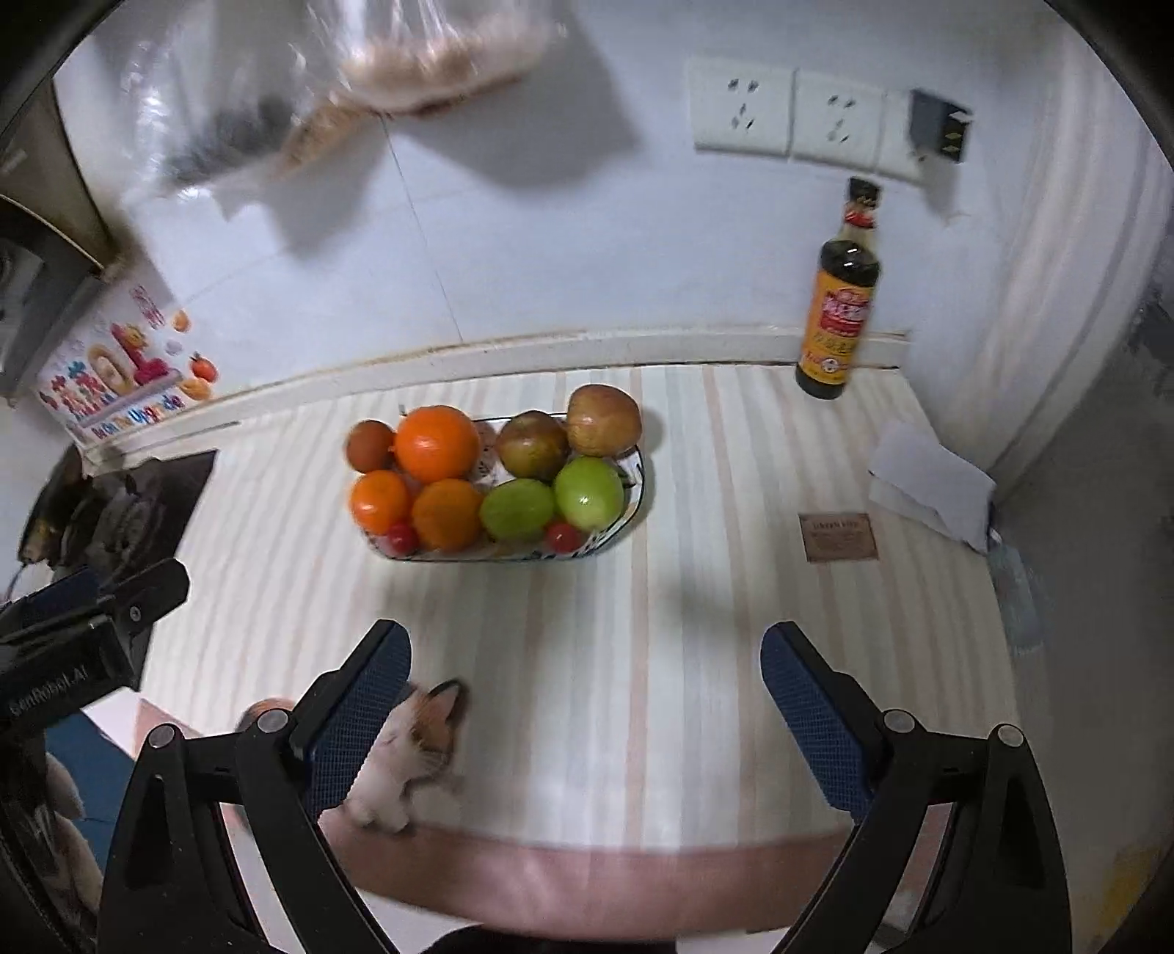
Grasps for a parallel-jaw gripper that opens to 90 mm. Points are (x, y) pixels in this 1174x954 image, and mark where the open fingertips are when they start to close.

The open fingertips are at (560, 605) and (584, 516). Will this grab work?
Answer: No

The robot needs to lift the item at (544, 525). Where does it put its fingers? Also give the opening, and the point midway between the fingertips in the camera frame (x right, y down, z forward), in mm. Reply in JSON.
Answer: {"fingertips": [[478, 565], [493, 478]], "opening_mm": 85, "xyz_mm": [-83, 18, 378]}

